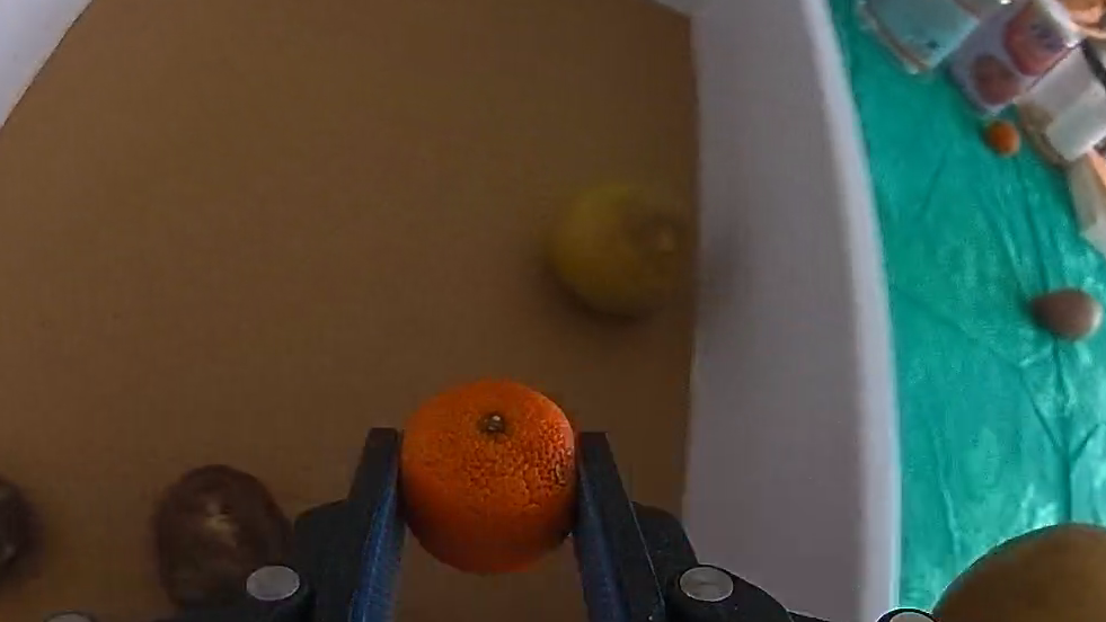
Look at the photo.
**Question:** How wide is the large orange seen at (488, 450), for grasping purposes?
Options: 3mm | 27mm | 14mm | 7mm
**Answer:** 27mm

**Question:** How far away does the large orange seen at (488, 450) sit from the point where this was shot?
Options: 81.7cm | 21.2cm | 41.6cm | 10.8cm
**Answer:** 10.8cm

